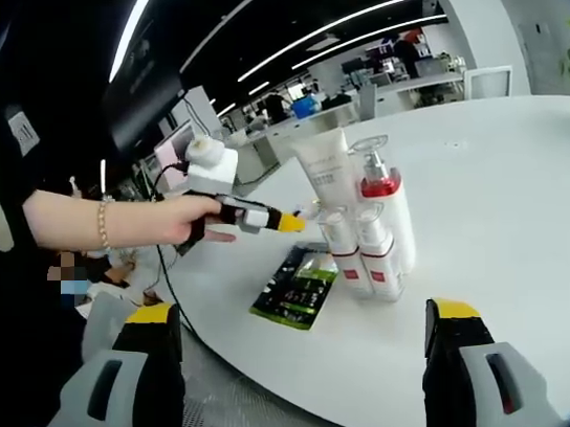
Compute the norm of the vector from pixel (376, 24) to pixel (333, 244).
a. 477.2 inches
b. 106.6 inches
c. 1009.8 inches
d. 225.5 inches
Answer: d
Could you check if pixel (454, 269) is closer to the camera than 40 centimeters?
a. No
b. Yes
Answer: b
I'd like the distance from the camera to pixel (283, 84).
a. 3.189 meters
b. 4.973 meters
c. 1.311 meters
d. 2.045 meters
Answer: b
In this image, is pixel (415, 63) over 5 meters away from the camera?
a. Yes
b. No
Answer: b
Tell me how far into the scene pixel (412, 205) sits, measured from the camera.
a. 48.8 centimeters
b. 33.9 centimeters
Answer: b
